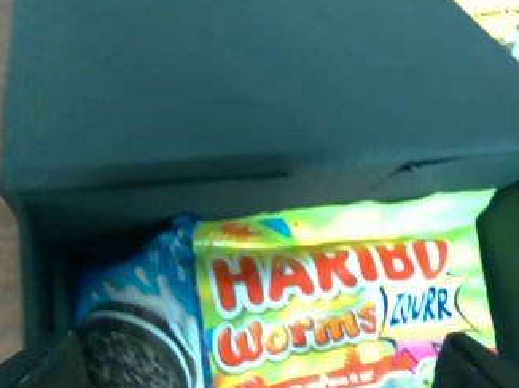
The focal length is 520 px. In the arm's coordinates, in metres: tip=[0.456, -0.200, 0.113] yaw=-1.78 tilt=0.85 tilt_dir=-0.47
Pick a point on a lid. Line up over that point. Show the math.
Lid: at (242, 48)
Spot straight below the gripper: (184, 362)
Offset right in the picture: about 0.012 m
Offset up in the picture: about 0.108 m
Picture right, in the arm's axes = (cos(yaw), sin(yaw)) = (cos(-1.78), sin(-1.78)) = (-0.208, -0.978)
Picture up, in the arm's axes = (-sin(yaw), cos(yaw)) = (0.978, -0.208)
Move = offset right * picture right + offset up * picture up = 0.012 * (-0.208, -0.978) + 0.108 * (0.978, -0.208) = (0.103, -0.034) m
Target = tip + move = (0.456, -0.200) + (0.103, -0.034) = (0.559, -0.234) m
Distance to move = sqrt(0.103^2 + (-0.034)^2) = 0.108 m
Lined up before the move (within 0.02 m)? 0.108 >= 0.02, so no
